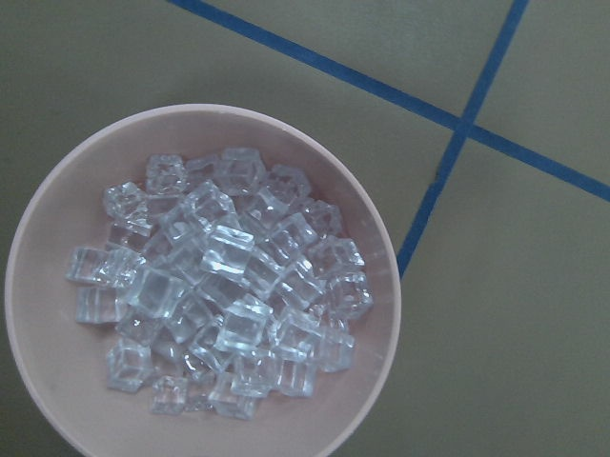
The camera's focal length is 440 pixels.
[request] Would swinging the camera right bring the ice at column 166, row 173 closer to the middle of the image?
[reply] No.
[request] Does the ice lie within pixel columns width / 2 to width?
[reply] No.
